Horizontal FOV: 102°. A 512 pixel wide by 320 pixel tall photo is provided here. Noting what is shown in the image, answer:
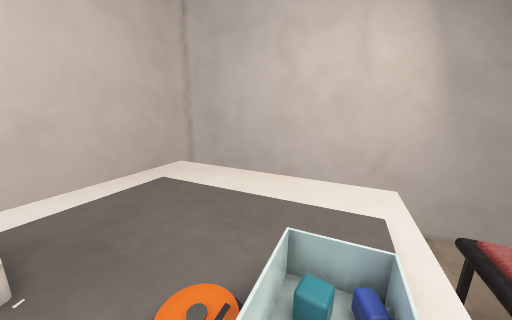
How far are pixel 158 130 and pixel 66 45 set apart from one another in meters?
0.952

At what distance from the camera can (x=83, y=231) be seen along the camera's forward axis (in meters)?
0.493

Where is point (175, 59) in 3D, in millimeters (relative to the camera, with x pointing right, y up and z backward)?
(-896, 1118, -2320)

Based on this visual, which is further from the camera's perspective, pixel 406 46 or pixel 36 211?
pixel 406 46

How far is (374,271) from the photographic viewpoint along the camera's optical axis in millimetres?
304

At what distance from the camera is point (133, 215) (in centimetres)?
57.1

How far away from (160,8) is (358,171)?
2498 millimetres

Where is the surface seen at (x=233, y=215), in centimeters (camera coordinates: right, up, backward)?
(-6.3, -15.5, -58.2)

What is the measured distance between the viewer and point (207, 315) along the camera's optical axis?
260 mm

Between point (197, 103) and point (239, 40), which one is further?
point (197, 103)

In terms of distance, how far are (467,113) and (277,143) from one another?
1500 mm

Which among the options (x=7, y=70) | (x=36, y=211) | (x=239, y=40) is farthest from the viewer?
(x=239, y=40)

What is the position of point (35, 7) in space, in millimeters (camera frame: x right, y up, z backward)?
(-1359, 940, -1285)

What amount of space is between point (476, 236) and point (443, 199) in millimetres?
372

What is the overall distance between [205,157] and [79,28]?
5.175 ft

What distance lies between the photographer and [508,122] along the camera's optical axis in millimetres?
1469

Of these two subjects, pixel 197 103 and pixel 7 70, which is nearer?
pixel 7 70

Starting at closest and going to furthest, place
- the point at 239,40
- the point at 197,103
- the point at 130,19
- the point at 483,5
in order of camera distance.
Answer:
the point at 483,5, the point at 130,19, the point at 239,40, the point at 197,103

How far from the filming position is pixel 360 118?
1.836 m

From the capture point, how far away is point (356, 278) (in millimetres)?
317

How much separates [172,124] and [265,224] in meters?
2.166

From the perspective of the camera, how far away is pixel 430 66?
1.577 meters

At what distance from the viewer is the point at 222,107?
2.374 m
